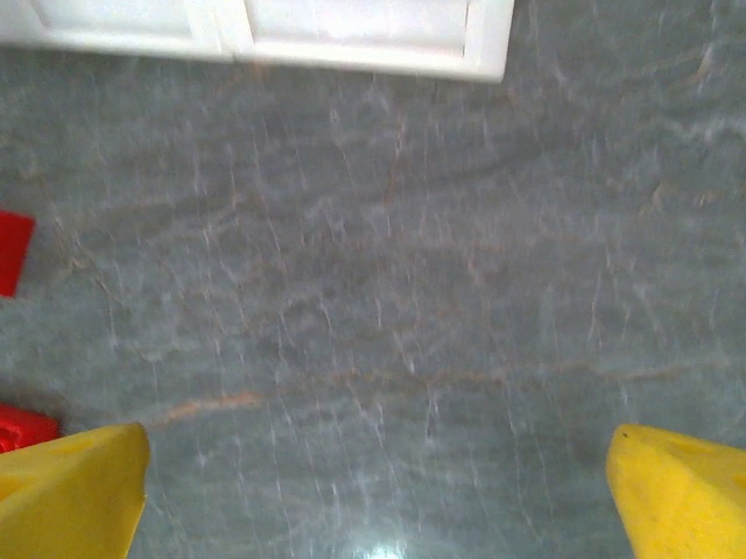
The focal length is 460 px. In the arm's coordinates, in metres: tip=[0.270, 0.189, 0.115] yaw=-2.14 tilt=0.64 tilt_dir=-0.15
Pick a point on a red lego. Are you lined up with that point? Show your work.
Red lego: at (16, 227)
Spot straight below the gripper: (450, 388)
Gap right in the image ≈ -0.238 m
Gap up in the image ≈ 0.083 m
Image right, in the arm's axes = (cos(yaw), sin(yaw)) = (cos(-2.14), sin(-2.14)) = (-0.539, -0.842)
Image up, in the arm's axes = (-sin(yaw), cos(yaw)) = (0.842, -0.539)
Move = gap right × image right + gap up × image up = -0.238 × (-0.539, -0.842) + 0.083 × (0.842, -0.539) = (0.198, 0.156) m
Goal = tip + move = (0.270, 0.189) + (0.198, 0.156) = (0.468, 0.345) m
Length of the move = √(0.198² + 0.156²) = 0.252 m
Lined up (within 0.02 m)? 0.252 ≥ 0.02, so no
